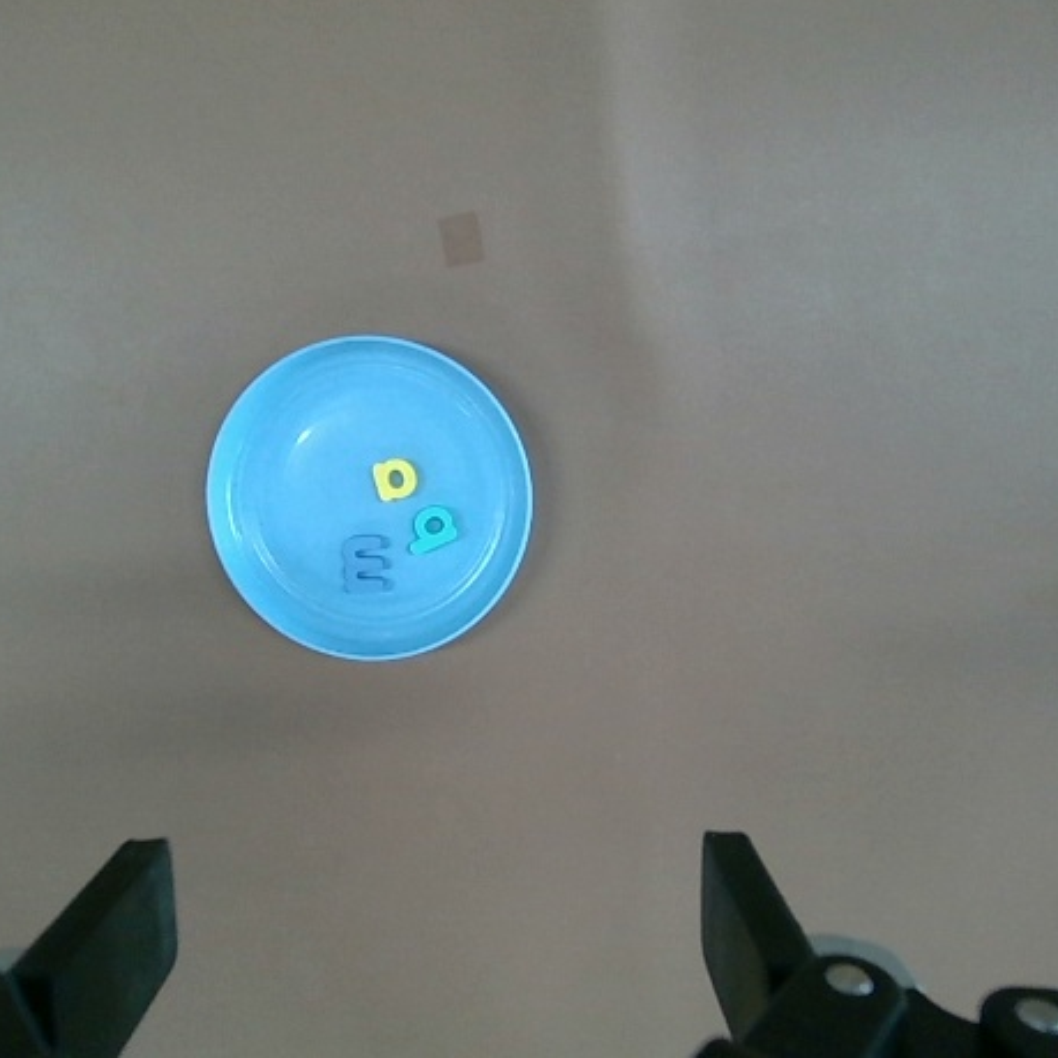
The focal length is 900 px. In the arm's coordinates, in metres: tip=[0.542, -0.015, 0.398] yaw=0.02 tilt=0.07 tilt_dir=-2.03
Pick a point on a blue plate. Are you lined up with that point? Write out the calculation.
Blue plate: at (369, 475)
Going straight down, the gripper lands at: (502, 520)
Gap right in the image ≈ -0.082 m
Gap up in the image ≈ 0.028 m
Image right, in the arm's axes = (cos(yaw), sin(yaw)) = (cos(0.02), sin(0.02)) = (1.000, 0.020)
Image up, in the arm's axes = (-sin(yaw), cos(yaw)) = (-0.020, 1.000)
Move = gap right * image right + gap up * image up = -0.082 * (1.000, 0.020) + 0.028 * (-0.020, 1.000) = (-0.083, 0.026) m
Goal = tip + move = (0.542, -0.015) + (-0.083, 0.026) = (0.459, 0.011) m
Length of the move = sqrt((-0.083)^2 + 0.026^2) = 0.087 m
Lined up (within 0.02 m)? 0.087 >= 0.02, so no
